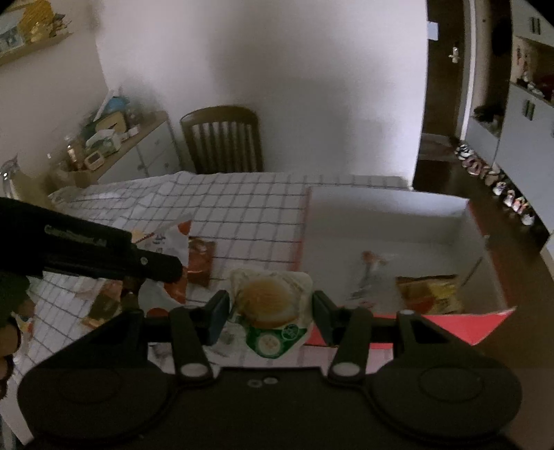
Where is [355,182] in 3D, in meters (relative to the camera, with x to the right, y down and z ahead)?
(0.192, -0.123, 0.565)

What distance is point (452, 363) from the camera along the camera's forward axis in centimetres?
5.0

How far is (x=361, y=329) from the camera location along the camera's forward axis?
7.8 centimetres

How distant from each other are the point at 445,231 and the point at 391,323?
1.285 feet

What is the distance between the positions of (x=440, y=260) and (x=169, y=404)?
453 millimetres

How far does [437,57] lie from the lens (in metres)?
1.726

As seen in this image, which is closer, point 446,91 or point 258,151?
point 258,151

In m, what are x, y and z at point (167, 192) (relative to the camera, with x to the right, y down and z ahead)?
(-0.273, -0.115, 0.629)

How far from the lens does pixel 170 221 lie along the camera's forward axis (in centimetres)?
54.4

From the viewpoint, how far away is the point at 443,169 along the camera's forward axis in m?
1.922

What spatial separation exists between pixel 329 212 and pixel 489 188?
2.244 metres

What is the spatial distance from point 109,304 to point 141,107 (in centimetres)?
117.9

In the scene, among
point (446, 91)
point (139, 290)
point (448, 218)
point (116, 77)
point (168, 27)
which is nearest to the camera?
point (139, 290)

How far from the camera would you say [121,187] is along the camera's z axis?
697 millimetres

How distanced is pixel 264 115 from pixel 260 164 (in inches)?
9.47

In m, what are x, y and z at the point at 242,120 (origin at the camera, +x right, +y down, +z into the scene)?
(-0.130, -0.511, 1.056)

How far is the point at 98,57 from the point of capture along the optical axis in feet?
2.945

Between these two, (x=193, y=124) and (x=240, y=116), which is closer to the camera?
(x=240, y=116)

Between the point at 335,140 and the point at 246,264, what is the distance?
0.949m

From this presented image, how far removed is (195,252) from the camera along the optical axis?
405mm

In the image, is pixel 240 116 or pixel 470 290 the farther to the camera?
pixel 240 116

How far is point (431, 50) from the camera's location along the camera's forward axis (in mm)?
1688

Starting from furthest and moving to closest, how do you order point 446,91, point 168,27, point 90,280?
point 446,91
point 168,27
point 90,280
